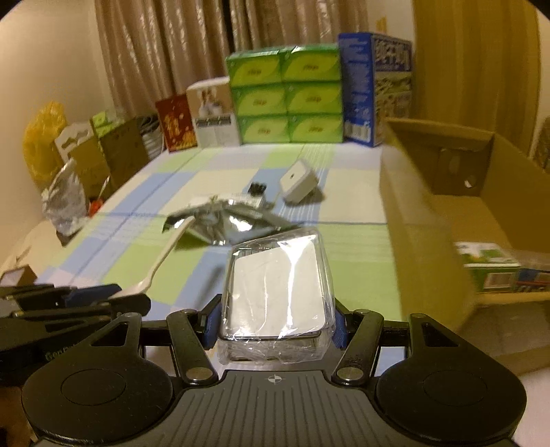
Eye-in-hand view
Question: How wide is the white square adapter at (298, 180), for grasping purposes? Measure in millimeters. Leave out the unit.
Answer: 61

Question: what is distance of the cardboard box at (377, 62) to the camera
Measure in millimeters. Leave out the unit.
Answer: 429

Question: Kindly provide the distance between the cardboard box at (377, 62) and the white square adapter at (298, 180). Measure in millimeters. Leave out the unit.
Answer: 349

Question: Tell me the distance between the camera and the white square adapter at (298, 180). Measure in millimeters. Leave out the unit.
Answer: 379

